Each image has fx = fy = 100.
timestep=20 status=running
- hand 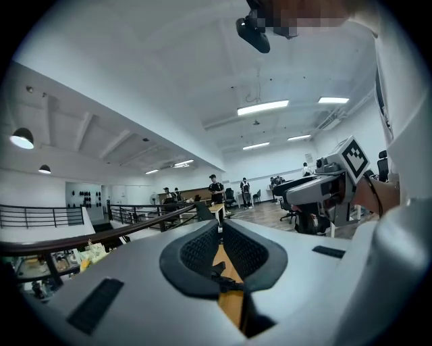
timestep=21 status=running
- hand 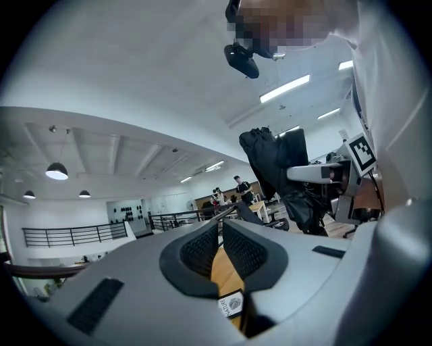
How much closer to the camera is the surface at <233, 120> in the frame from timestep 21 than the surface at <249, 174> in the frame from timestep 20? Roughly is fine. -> 2.6 meters.
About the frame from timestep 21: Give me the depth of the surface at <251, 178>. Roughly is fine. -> 5.7 meters.
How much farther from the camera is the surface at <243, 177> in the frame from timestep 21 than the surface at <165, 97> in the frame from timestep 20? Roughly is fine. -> 4.3 meters.
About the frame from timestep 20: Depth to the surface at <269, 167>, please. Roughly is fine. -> 5.6 meters.
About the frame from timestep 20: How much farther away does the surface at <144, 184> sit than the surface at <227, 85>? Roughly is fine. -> 3.9 meters.
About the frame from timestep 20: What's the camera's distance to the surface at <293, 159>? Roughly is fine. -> 5.3 meters.
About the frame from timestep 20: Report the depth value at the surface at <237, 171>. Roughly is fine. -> 6.0 meters.
